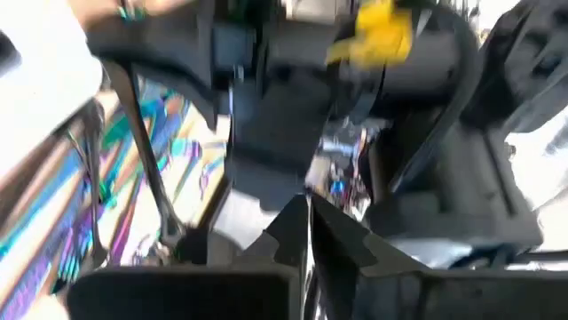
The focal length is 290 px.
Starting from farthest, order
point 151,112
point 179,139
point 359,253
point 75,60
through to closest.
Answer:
point 179,139
point 151,112
point 75,60
point 359,253

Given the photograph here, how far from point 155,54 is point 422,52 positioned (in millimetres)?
136

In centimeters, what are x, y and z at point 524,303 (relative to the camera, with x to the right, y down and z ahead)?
(3.0, 1.8, 3.5)

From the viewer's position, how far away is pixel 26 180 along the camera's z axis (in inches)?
8.40

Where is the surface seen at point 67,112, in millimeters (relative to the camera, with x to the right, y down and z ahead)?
(-175, -37, 233)

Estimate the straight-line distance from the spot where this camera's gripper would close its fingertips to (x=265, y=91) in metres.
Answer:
0.064

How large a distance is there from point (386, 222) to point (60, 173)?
0.834ft

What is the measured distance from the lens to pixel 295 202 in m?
0.096

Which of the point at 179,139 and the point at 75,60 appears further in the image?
the point at 179,139

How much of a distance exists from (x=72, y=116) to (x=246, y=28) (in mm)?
191

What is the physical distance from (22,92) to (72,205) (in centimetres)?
10.2

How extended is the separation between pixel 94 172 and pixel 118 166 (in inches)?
1.08

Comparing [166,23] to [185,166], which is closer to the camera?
[166,23]

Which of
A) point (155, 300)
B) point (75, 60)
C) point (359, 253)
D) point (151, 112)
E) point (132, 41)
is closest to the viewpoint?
point (155, 300)

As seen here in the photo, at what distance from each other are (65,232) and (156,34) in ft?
0.680

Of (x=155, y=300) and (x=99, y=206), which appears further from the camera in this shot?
(x=99, y=206)

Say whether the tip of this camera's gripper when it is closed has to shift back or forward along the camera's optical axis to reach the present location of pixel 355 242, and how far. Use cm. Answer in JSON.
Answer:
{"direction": "back", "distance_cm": 4.0}

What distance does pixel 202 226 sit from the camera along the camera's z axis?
1.559 feet

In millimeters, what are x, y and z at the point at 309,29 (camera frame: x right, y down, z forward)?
(12, -58, 132)

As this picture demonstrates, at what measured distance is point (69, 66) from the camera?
22.7 centimetres

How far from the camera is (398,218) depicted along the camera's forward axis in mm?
135

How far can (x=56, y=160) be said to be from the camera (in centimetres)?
23.1

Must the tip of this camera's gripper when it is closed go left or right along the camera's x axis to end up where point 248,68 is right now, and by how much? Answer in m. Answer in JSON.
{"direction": "left", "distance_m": 0.027}

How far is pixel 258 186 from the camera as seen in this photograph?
140 mm

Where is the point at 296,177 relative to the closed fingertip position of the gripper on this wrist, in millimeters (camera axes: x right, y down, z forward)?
(-4, -10, 23)

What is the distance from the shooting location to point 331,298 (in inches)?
3.03

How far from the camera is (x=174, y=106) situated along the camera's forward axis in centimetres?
35.6
